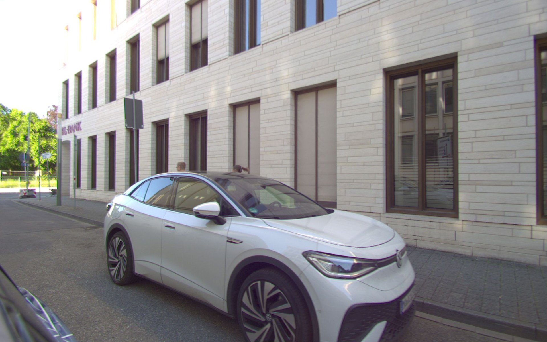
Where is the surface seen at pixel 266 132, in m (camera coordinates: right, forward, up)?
(-0.07, 8.01, 1.03)

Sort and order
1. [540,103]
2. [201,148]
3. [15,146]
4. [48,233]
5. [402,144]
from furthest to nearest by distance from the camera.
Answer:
[15,146] → [201,148] → [48,233] → [402,144] → [540,103]

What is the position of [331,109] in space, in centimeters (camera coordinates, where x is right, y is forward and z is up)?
(154, 702, 146)

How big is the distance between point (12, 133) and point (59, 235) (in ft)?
167

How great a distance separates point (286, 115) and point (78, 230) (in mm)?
6845

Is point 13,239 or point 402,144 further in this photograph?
point 13,239

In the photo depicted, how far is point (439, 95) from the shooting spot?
915 centimetres

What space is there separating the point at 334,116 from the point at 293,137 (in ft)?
3.98

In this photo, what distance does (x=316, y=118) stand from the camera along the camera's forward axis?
7.29 meters

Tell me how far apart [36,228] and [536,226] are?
39.3ft

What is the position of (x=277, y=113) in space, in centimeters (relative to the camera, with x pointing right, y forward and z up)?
(22, 779, 151)

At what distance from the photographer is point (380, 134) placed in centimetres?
606

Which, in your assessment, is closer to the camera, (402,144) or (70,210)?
(402,144)

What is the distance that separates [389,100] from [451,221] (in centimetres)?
264

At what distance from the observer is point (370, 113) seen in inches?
243

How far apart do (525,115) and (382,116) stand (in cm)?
227

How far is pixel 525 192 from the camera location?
4.59 meters

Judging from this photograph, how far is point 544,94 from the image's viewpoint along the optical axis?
4.53 meters

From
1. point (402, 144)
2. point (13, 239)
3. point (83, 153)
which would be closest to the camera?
point (402, 144)

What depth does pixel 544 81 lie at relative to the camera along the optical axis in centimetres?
458

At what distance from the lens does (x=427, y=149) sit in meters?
5.80

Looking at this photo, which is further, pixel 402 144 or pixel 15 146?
pixel 15 146

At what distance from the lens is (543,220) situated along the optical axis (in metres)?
4.45
